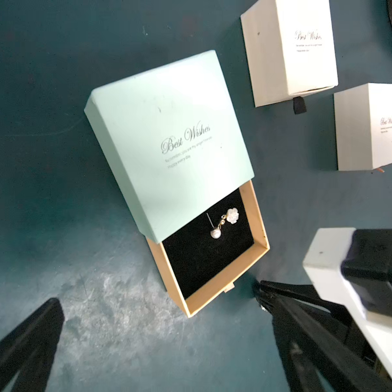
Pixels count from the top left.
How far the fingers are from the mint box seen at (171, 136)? Right now, the mint box seen at (171, 136) is 8.9 centimetres from the gripper tips.
